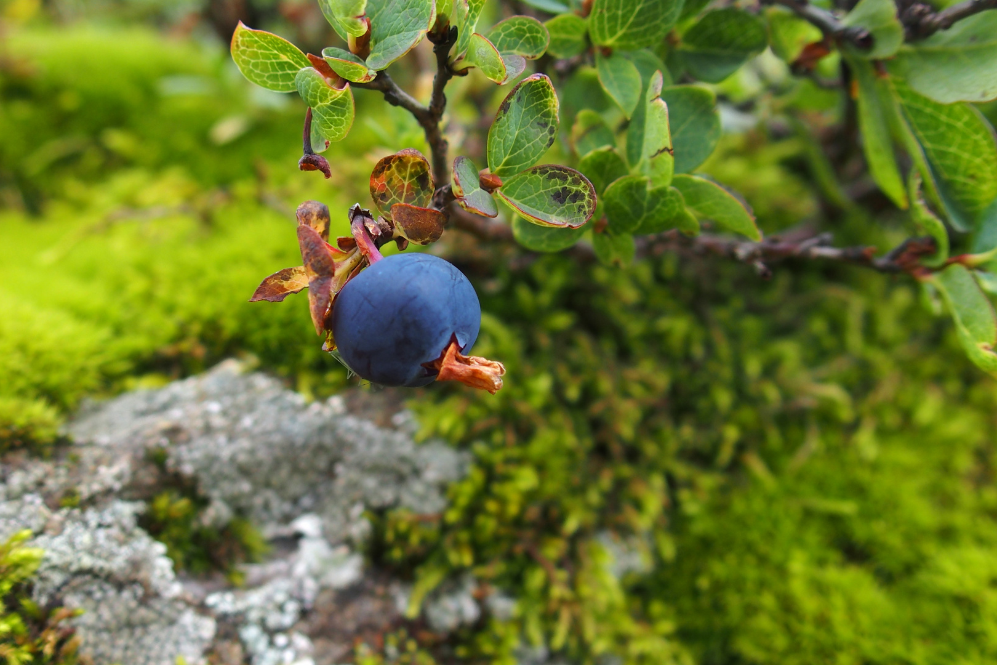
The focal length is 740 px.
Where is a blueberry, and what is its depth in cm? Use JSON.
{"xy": [404, 318], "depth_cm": 4.3}
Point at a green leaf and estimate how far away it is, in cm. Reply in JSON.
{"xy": [877, 132], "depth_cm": 6.2}
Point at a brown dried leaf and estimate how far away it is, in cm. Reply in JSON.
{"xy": [317, 273], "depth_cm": 4.6}
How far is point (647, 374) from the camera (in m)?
0.08
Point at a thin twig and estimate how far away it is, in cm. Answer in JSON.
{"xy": [735, 245], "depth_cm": 6.7}
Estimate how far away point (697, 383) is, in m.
0.08
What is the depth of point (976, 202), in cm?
6.0
